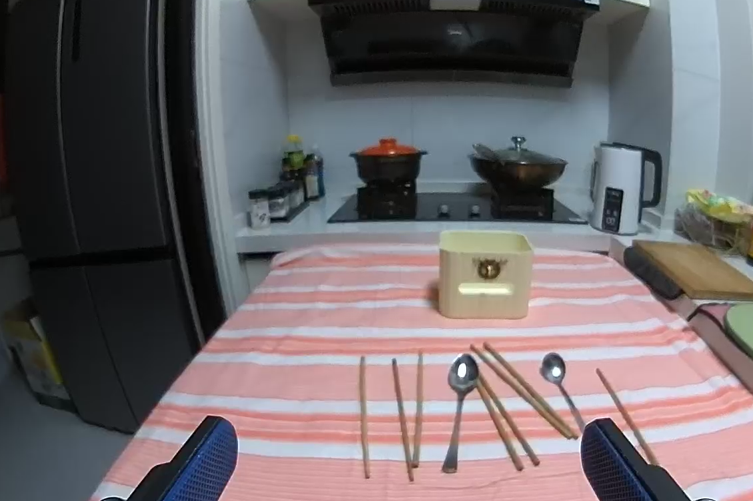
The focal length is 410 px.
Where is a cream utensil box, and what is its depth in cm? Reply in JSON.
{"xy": [485, 270], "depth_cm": 67.9}
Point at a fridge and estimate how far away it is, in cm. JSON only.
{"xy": [85, 150], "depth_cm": 91.4}
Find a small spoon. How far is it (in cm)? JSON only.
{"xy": [463, 372], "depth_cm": 54.3}
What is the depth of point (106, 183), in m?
0.956
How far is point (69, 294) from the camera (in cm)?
112.2
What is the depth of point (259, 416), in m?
0.487
